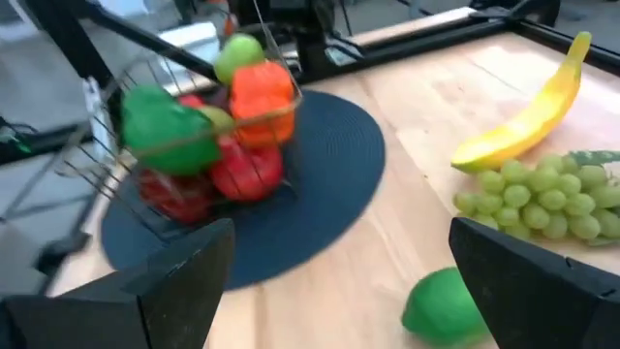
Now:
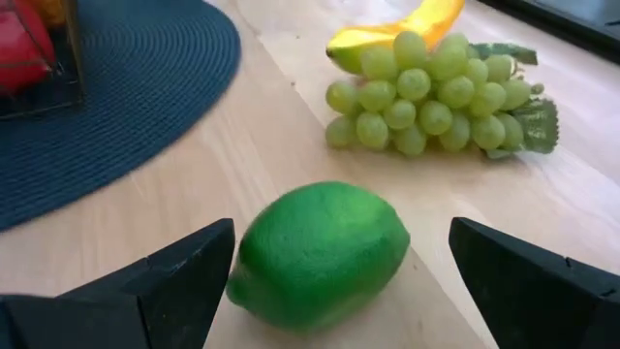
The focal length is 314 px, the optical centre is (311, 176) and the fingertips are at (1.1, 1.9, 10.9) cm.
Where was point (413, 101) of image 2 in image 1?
[516, 207]
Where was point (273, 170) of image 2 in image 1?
[418, 249]
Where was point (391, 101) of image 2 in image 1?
[500, 207]
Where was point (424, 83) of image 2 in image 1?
[525, 196]
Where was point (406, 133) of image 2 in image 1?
[513, 227]
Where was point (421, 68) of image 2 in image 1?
[522, 184]
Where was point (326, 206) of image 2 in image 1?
[457, 286]
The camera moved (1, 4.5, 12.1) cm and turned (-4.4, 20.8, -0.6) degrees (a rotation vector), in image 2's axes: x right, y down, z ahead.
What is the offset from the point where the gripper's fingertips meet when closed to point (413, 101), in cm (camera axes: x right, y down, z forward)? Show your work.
In image 1: (516, 207)
Lens distortion: small
Corrected for the turn = (516, 207) rotated by (4.4, -20.8, 0.6) degrees = (379, 181)
Parallax in y = 181 - 101 = 80 px
Pixels from centre = 181 - 176 = 5 px
Depth = (focal length × move down - pixels from centre × move ahead) / parallax = (314 × 4.5 - 5 × 12.1) / 80 = (1413 - 60.5) / 80 = 1352.5 / 80 = 16.9 cm
Right of the camera = (x - centre x) × depth / focal length = (413 - 311) × 16.9 / 314 = 5.5 cm
Down from the camera = (y - centre y) × depth / focal length = (101 - 176) × 16.9 / 314 = -4.0 cm
From the fingertips = (right, down, depth) - fingertips = (5.5, -4.0, 16.9) - (1.1, 1.9, 10.9) = (4.4, -5.9, 6.0) cm
Is that point where the fingertips would close? no
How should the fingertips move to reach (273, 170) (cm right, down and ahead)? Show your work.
In image 1: (418, 249)
Lens distortion: small
Corrected for the turn = (418, 249) rotated by (4.4, -20.8, 0.6) degrees = (299, 221)
Parallax in y = 221 - 170 = 51 px
Pixels from centre = 221 - 176 = 45 px
Depth = (focal length × move down - pixels from centre × move ahead) / parallax = (314 × 4.5 - 45 × 12.1) / 51 = (1413 - 544.5) / 51 = 868.5 / 51 = 17.0 cm
Right of the camera = (x - centre x) × depth / focal length = (273 - 311) × 17.0 / 314 = -2.1 cm
Down from the camera = (y - centre y) × depth / focal length = (170 - 176) × 17.0 / 314 = -0.3 cm
From the fingertips = (right, down, depth) - fingertips = (-2.1, -0.3, 17.0) - (1.1, 1.9, 10.9) = (-3.2, -2.2, 6.1) cm
Is that point where the fingertips would close? no
